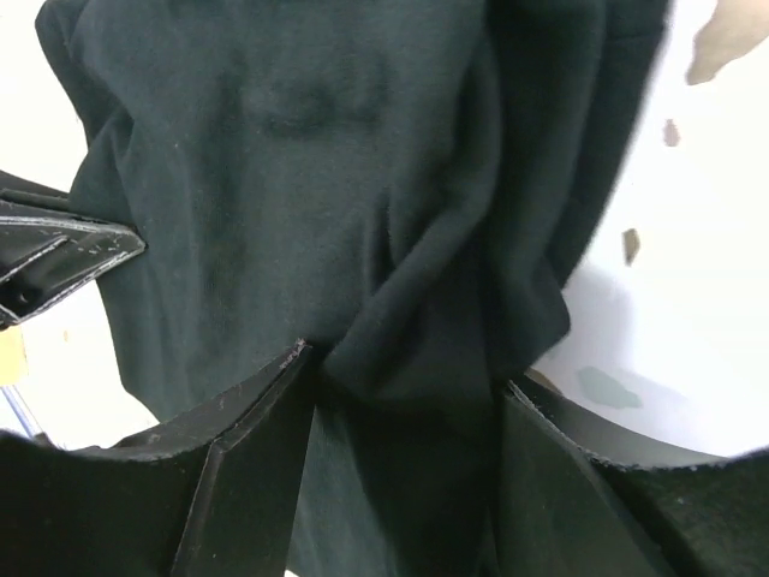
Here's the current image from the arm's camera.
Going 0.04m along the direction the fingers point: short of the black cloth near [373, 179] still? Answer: nope
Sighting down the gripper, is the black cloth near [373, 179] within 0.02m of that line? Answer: nope
